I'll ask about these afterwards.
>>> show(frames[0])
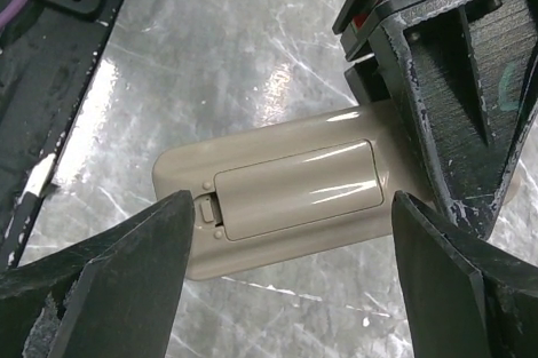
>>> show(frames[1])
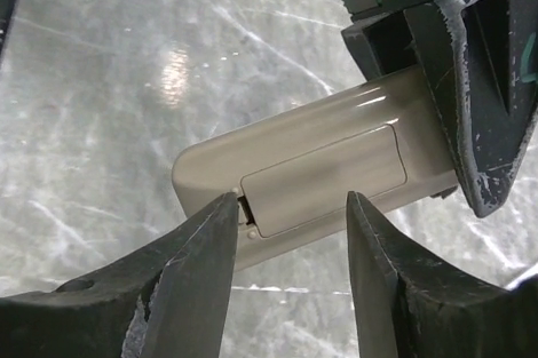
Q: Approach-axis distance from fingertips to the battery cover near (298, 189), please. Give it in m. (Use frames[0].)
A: Approximately 0.007 meters
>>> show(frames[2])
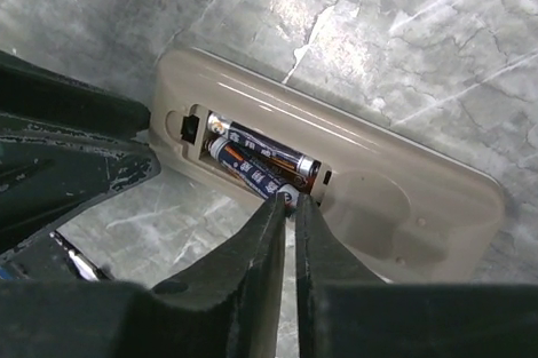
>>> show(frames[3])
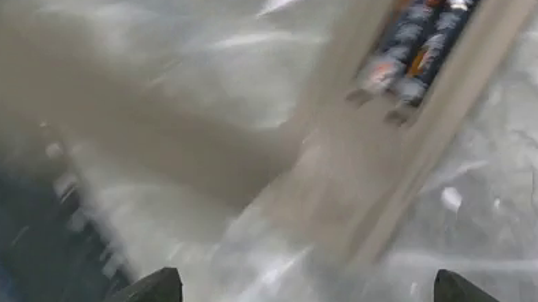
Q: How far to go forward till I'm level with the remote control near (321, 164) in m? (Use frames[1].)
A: Approximately 0.011 meters
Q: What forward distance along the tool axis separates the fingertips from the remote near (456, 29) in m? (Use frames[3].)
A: Approximately 0.057 meters
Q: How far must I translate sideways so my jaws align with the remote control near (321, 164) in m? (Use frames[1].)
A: 0.010 meters to the right
